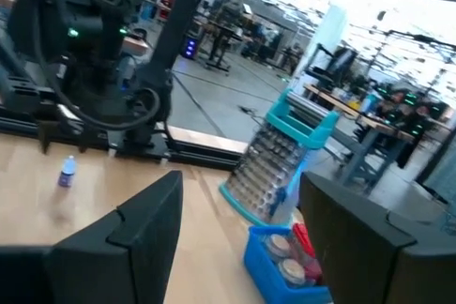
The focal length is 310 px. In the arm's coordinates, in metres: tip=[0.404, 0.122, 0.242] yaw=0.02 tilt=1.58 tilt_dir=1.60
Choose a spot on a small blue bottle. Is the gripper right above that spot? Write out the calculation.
Small blue bottle: pixel (68, 169)
Where the gripper would land: below the picture
Offset right in the picture: about -0.163 m
Offset up in the picture: about 0.308 m
Picture right, in the arm's axes = (cos(yaw), sin(yaw)) = (cos(0.02), sin(0.02)) = (1.000, 0.020)
Picture up, in the arm's axes = (-sin(yaw), cos(yaw)) = (-0.020, 1.000)
Move = offset right * picture right + offset up * picture up = -0.163 * (1.000, 0.020) + 0.308 * (-0.020, 1.000) = (-0.169, 0.305) m
New position = tip + move = (0.404, 0.122) + (-0.169, 0.305) = (0.235, 0.427) m
Distance to move = sqrt((-0.169)^2 + 0.305^2) = 0.349 m
Lined up (within 0.02 m)? 0.349 >= 0.02, so no
